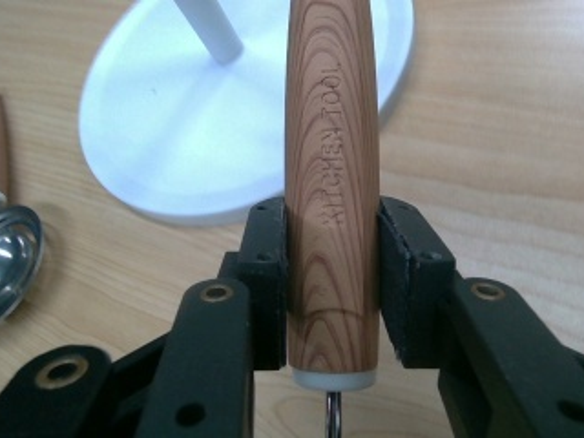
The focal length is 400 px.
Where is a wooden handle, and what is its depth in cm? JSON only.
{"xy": [331, 185], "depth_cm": 9.1}
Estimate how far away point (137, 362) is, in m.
0.07
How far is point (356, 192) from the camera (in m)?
0.09
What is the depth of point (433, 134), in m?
0.18
